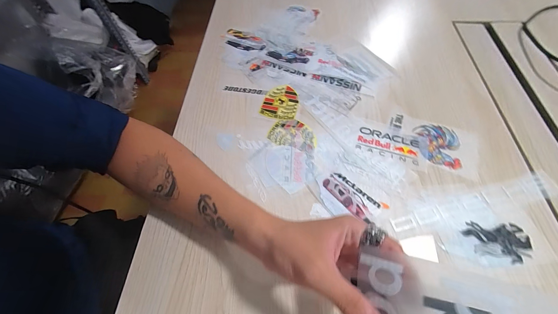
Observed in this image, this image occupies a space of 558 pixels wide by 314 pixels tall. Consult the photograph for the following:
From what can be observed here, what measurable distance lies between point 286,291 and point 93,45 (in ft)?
4.345

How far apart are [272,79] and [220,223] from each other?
0.280 meters

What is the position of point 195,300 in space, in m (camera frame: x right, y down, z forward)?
(-0.093, 0.160, 0.262)

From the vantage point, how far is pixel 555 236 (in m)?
0.287

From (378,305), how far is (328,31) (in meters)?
0.481

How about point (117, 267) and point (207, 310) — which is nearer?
point (207, 310)

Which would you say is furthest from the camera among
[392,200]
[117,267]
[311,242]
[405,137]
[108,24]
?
[108,24]

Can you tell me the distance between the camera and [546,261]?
0.271 m

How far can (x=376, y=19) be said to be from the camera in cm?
53.9

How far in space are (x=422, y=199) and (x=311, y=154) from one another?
0.524ft

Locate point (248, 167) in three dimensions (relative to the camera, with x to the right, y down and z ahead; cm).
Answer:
(-4.5, 1.5, 34.0)

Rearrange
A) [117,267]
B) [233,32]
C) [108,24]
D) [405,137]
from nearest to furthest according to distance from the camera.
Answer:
1. [405,137]
2. [117,267]
3. [233,32]
4. [108,24]

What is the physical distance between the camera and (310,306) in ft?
0.840

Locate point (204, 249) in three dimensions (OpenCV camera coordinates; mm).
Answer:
(-92, 114, 288)

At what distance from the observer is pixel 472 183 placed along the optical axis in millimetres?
322

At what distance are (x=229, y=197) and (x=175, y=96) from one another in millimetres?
1300

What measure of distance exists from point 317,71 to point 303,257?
0.341 meters

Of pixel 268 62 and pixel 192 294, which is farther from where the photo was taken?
pixel 268 62

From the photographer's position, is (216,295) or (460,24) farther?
(460,24)

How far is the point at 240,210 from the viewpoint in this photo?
0.239 m

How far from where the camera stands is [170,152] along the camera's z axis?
0.282 m

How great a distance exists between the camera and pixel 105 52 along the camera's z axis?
1082 millimetres

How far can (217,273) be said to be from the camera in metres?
0.275
